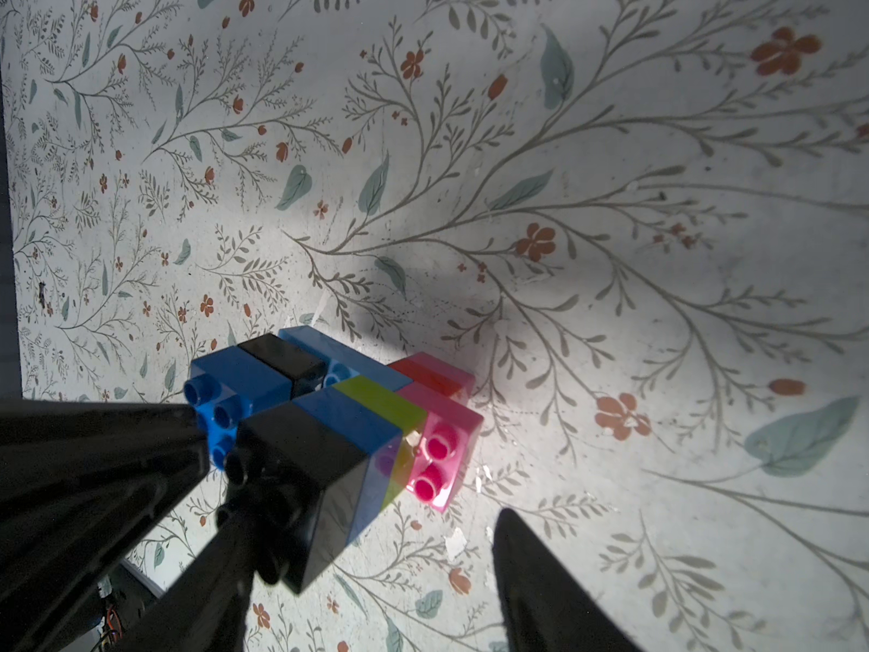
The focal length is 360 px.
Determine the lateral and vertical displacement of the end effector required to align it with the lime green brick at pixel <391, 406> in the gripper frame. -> 0.2 cm right; 0.7 cm up
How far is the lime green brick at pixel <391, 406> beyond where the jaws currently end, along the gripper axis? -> 3.7 cm
